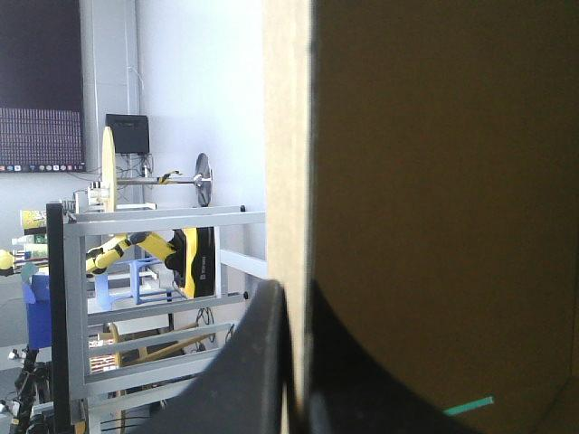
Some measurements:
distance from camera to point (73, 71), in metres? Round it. 4.08 metres
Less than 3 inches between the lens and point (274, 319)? No
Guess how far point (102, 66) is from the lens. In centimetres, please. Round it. 420 centimetres
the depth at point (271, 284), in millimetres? 112 millimetres
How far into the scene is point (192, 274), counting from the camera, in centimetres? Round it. 237 centimetres
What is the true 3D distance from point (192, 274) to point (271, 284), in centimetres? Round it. 234 centimetres
